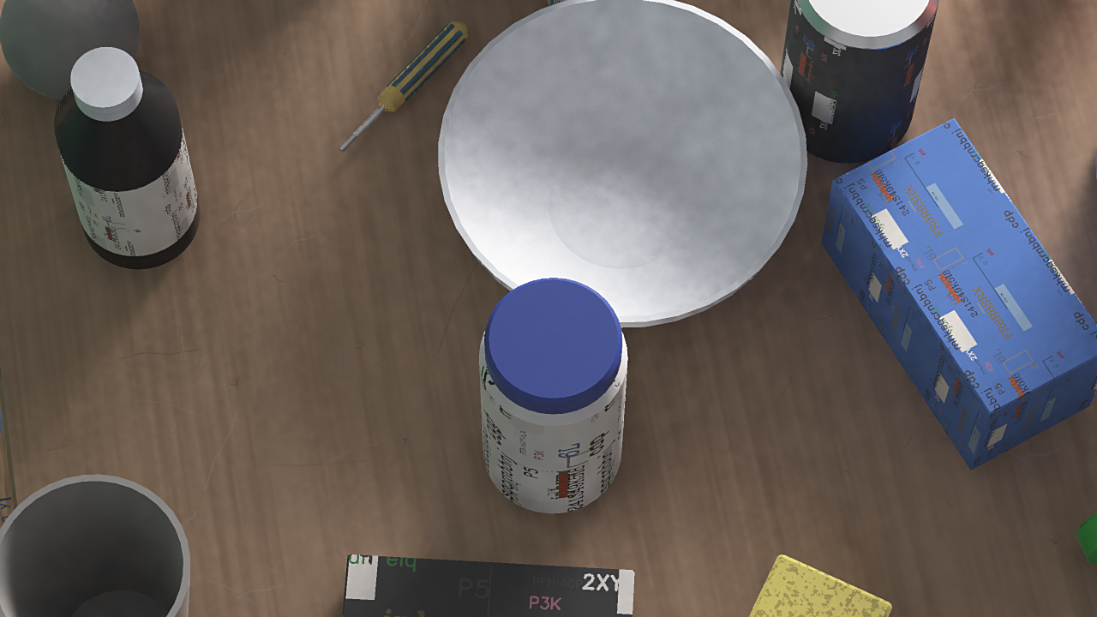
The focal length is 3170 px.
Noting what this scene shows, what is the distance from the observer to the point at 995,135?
1.532m

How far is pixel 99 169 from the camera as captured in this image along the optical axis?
141.1 cm

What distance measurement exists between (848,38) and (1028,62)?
0.544ft

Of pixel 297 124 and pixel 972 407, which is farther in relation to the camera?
pixel 297 124

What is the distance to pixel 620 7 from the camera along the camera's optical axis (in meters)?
1.502

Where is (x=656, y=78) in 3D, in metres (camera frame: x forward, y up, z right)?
(1.523, 0.110, 0.052)

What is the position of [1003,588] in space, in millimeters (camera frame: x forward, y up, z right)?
(1437, -127, 206)

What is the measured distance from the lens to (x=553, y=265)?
1496 millimetres

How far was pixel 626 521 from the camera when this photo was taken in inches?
57.08

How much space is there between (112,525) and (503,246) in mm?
235

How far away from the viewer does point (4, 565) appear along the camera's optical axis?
4.392ft

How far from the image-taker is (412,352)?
4.869 feet

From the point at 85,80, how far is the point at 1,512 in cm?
109.3

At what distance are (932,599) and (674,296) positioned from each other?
185 millimetres

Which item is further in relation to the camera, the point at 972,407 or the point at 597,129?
the point at 597,129

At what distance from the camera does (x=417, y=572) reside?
4.605 feet
